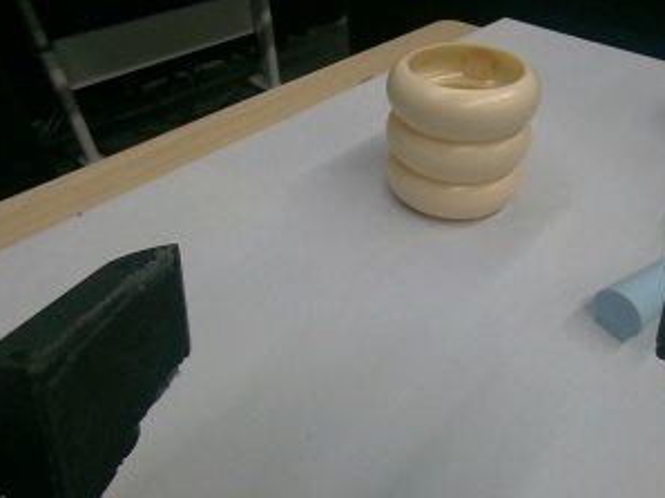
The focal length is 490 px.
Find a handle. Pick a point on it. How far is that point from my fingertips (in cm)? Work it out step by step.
Where the fingertips would meet: at (420, 262), depth ~ 11.4 cm
Handle: at (628, 302), depth ~ 26.5 cm
Forward = object depth - fingertip depth = 26.5 - 11.4 = 15.1 cm
Right of the fingertips ~ 12.7 cm
Down from the fingertips ~ 3.2 cm
Straight-line distance = sqrt(forward**2 + right**2 + down**2) = sqrt(15.1**2 + 12.7**2 + 3.2**2) = 20.0 cm
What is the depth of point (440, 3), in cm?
126.1
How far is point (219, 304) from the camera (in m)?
0.297
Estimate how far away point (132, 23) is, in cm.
151.6
